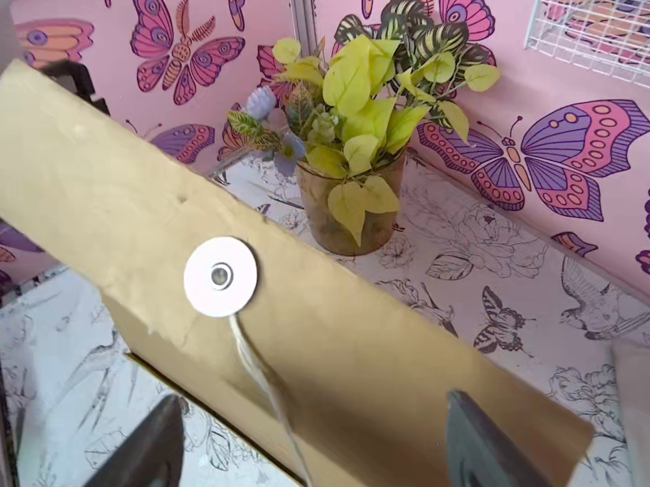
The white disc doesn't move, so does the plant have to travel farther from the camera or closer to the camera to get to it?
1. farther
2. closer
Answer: 2.
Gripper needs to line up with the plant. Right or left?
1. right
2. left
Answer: 1.
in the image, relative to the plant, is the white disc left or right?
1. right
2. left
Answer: 2.
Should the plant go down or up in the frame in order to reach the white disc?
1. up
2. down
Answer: 2.
